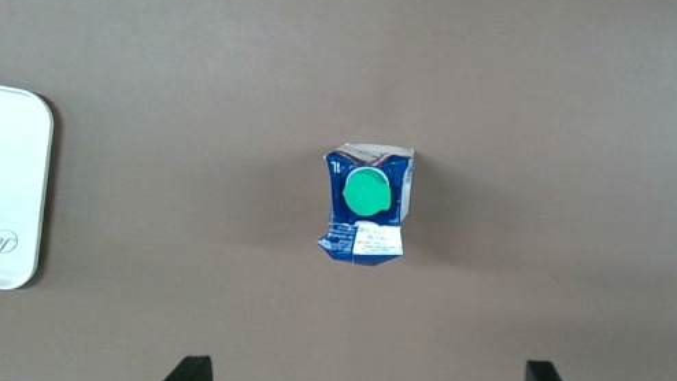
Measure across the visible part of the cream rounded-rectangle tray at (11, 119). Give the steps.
Real size ~ 21.9 cm
Edges: (10, 88), (10, 288)
Size in the image = 288 - 88 = 200 px
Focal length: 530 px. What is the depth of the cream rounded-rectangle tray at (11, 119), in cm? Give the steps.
Depth = focal length * real size / size in the image = 530 * 21.9 / 200 = 58.0 cm
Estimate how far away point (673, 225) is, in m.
0.570
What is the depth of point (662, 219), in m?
0.569
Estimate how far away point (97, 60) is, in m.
0.562
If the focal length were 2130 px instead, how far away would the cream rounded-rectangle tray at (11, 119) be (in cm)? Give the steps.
Depth = focal length * real size / size in the image = 2130 * 21.9 / 200 = 233.2 cm
